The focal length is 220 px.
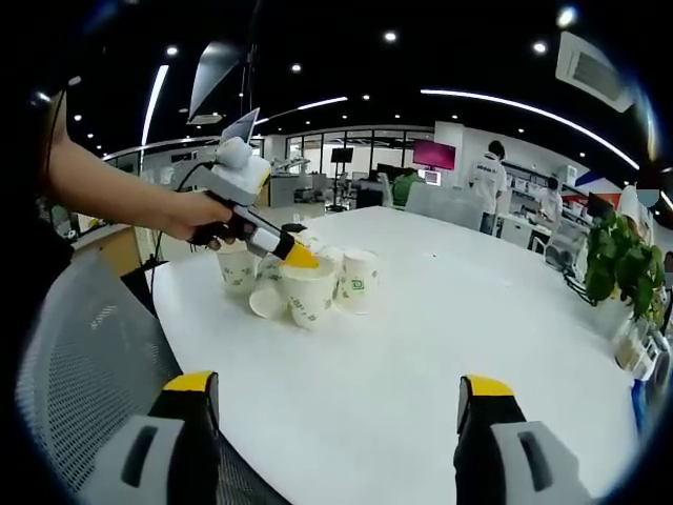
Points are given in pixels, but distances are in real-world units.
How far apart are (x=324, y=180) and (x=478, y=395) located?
546.5 centimetres

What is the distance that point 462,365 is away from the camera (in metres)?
0.236

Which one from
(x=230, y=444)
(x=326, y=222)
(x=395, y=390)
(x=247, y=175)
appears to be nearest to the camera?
(x=230, y=444)

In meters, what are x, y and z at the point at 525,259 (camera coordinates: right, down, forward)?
(0.763, -0.048, 0.660)

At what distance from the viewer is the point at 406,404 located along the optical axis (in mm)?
193

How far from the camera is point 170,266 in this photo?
448 mm

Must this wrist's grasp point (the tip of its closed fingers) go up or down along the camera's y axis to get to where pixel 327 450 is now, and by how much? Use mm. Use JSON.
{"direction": "down", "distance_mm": 101}

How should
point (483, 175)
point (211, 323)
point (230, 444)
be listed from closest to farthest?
point (230, 444) < point (211, 323) < point (483, 175)

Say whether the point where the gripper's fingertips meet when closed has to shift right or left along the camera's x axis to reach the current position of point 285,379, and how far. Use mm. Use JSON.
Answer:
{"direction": "left", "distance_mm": 68}

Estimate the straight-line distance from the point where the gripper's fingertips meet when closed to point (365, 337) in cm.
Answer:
16.8

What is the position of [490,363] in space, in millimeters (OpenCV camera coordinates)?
(211, 127, 232)

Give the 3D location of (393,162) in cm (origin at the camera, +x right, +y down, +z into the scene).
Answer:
(143.8, -274.7, 501.8)

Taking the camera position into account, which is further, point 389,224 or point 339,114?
point 339,114

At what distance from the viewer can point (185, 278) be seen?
0.402 m

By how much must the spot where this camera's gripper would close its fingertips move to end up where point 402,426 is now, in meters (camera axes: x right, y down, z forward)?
(0.051, 0.094, 0.041)

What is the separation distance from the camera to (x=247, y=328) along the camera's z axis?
28.8cm

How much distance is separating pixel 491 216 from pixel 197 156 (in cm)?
643.6

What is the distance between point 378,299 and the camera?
0.376 m

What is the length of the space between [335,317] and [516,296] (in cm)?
43.1

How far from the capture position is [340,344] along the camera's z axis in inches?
10.85

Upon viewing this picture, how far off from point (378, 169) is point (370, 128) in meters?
1.509

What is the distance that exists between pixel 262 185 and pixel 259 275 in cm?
12.9

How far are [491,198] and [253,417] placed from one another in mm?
2549

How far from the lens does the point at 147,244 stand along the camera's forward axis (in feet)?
4.722

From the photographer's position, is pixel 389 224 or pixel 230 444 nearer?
pixel 230 444

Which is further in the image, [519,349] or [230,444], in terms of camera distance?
[519,349]

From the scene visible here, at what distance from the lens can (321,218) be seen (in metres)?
0.897
